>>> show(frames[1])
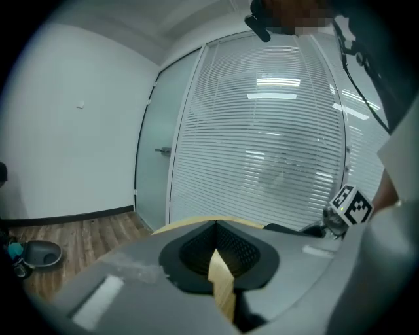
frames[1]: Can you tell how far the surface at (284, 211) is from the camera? ~41.1 centimetres
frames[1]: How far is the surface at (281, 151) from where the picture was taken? ~43.3 centimetres
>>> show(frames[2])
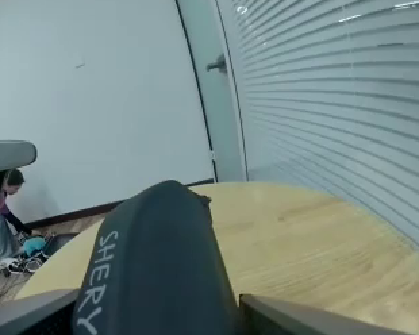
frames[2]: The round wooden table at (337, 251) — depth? ~24.5 centimetres
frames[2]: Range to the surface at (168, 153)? ~179.9 centimetres
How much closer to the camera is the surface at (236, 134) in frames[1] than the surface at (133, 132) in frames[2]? 113.8 centimetres
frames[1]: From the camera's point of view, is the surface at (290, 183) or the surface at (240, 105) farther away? the surface at (240, 105)
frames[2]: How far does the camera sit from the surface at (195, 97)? ~167.5 centimetres
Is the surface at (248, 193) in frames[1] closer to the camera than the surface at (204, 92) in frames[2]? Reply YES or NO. YES
